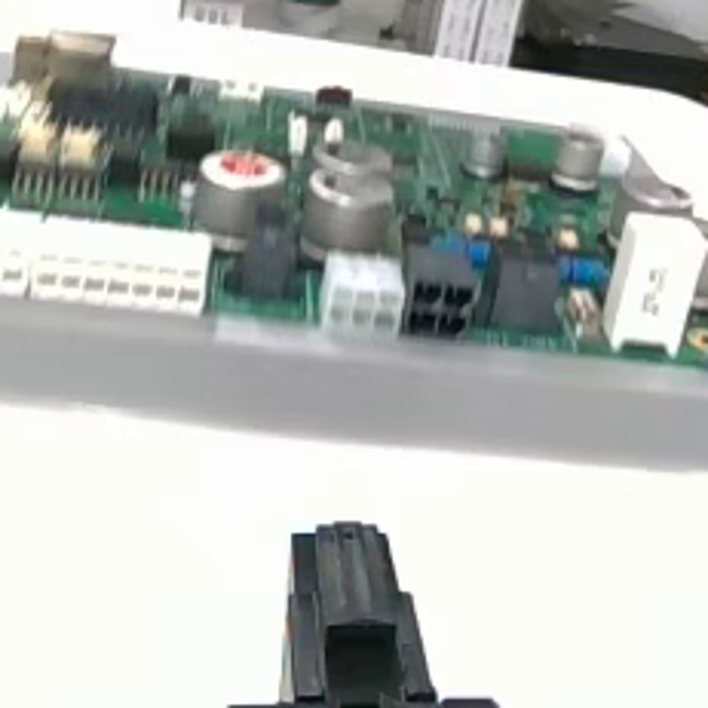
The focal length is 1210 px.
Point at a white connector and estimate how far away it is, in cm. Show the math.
Pixel: (354, 292)
Endpoints: (323, 294), (403, 294)
Size in pixels = 403 - 323 = 80 px
Physical size ≈ 1.5 cm
Distance from the camera = focal length * physical size / size in pixels = 1210 * 1.5 / 80 = 22.7 cm
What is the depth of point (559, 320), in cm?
24.9
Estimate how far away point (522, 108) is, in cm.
90.8
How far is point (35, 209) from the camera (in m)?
0.261
